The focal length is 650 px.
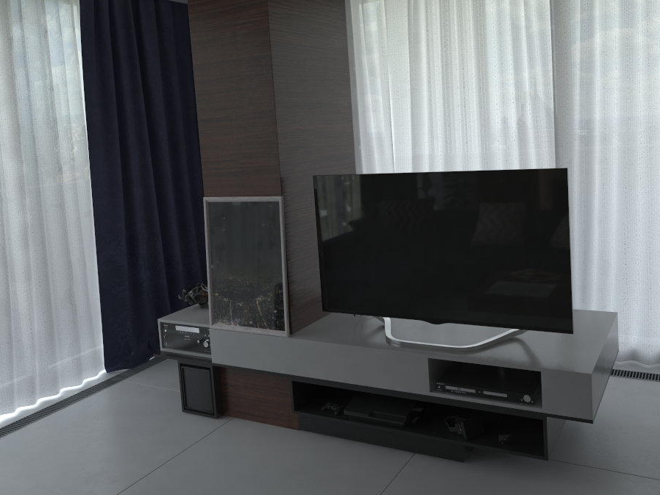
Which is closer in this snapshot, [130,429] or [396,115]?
[130,429]

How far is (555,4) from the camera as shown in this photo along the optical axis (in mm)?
3746

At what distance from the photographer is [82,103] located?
414 cm

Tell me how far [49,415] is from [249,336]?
137 cm

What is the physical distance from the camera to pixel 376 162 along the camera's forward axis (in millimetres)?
4600

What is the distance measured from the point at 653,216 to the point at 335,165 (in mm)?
1847

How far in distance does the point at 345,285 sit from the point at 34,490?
1.68 metres

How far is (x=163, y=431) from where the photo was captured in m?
3.52

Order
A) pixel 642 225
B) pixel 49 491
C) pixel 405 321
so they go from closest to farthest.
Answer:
pixel 49 491
pixel 405 321
pixel 642 225

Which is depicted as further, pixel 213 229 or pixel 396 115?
pixel 396 115

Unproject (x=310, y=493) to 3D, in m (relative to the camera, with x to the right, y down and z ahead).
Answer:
(-0.08, 1.03, 2.83)

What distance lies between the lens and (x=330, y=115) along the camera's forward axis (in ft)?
11.7

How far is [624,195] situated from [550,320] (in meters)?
1.36

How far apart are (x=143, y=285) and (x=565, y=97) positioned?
3.09 m

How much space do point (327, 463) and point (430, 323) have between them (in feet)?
2.73

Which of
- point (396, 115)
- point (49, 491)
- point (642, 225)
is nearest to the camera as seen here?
point (49, 491)

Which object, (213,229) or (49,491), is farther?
(213,229)

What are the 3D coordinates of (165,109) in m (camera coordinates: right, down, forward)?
(-1.23, -1.04, 4.83)

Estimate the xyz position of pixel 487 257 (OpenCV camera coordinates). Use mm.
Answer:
(698, 41, 2885)

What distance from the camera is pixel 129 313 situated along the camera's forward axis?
14.9ft

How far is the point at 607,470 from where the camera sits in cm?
283

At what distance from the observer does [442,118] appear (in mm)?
4288

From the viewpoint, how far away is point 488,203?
2.84 meters
